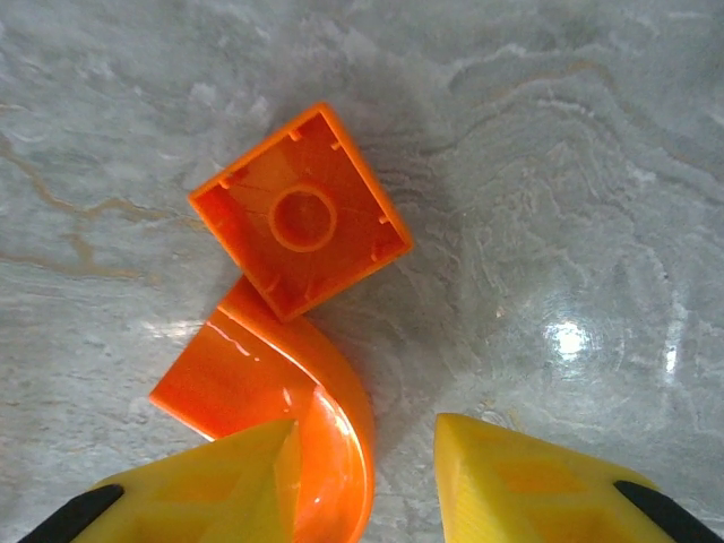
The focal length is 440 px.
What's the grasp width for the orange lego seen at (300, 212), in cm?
3.3

